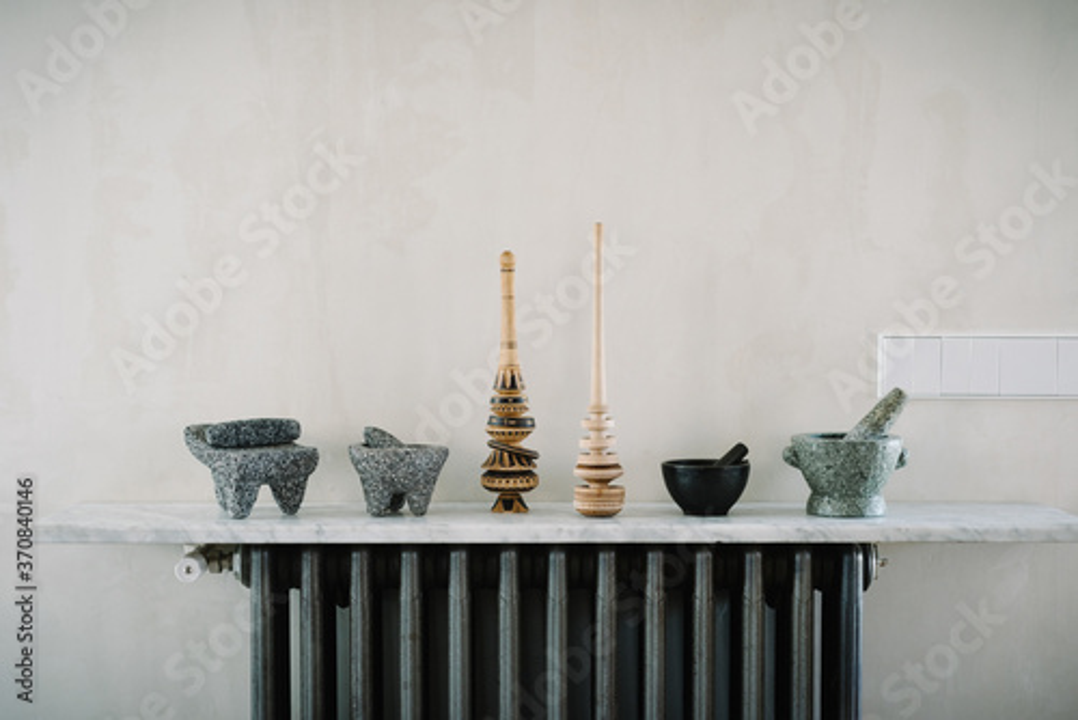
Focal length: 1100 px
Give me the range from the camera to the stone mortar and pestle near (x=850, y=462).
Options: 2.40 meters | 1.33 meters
1.33 meters

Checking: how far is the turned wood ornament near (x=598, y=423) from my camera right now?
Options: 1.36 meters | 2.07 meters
1.36 meters

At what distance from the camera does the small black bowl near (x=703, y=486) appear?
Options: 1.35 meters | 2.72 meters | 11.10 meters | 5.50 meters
1.35 meters

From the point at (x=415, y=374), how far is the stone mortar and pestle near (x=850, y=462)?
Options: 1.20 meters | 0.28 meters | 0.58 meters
0.58 meters

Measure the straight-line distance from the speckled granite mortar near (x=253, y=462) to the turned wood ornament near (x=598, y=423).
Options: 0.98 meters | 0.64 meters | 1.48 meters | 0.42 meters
0.42 meters

